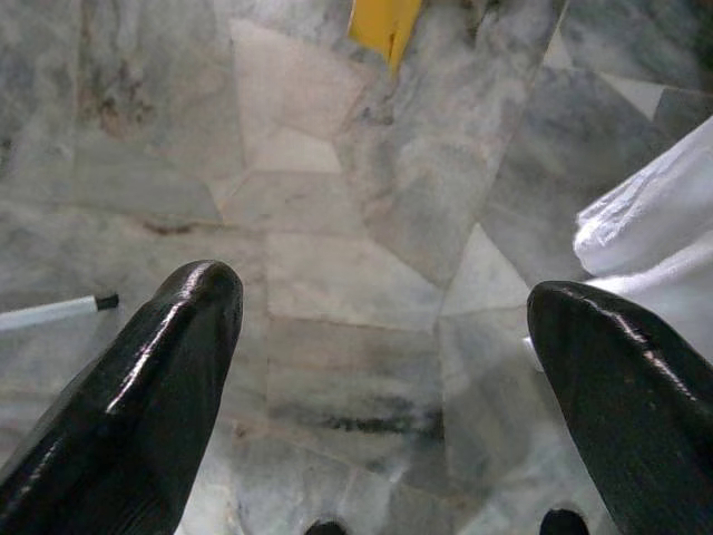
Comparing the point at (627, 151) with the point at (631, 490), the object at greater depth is the point at (627, 151).
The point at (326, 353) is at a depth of 70.9 cm.
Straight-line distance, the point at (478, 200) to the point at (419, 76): 29.9 cm.
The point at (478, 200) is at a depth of 81.9 cm.
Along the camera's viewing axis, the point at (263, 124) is 86.0 cm out.
